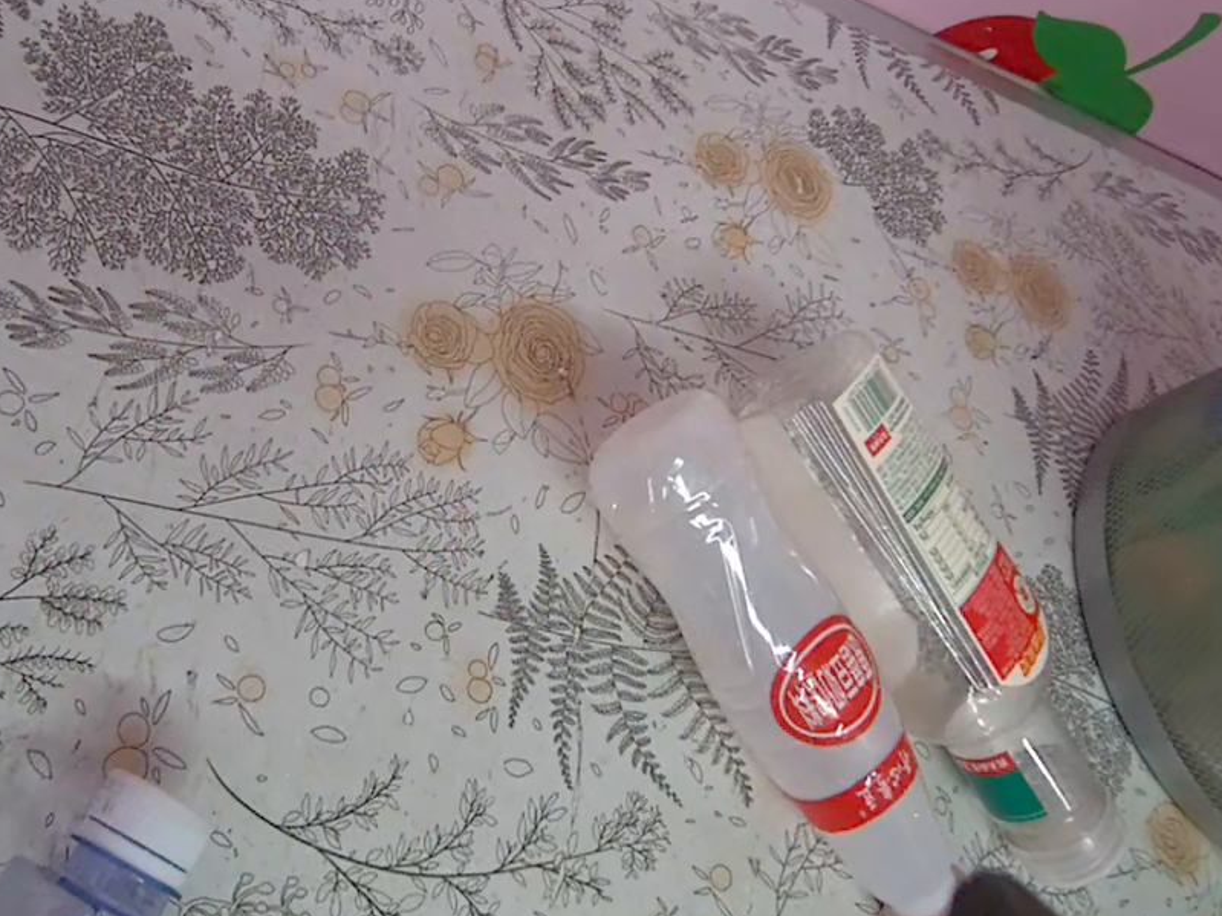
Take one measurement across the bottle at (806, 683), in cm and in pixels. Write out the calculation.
Real size: about 5.4 cm
Edges: (732, 728), (870, 645)
Apparent size = sqrt((870 - 732)^2 + (728 - 645)^2) = 161 px
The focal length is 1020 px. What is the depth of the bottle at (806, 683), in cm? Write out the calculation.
Depth = focal length * real size / apparent size = 1020 * 5.4 / 161 = 34.2 cm
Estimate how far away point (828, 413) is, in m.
0.357
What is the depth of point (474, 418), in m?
0.391
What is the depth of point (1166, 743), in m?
0.432
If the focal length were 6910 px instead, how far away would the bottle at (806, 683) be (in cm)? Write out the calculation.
Depth = focal length * real size / apparent size = 6910 * 5.4 / 161 = 231.8 cm
